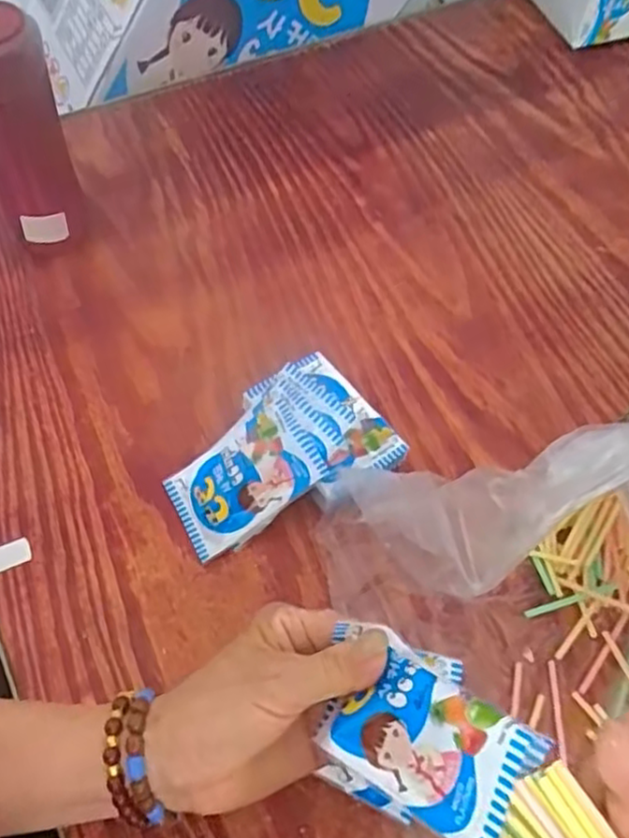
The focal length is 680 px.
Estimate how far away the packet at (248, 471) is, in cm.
45.3
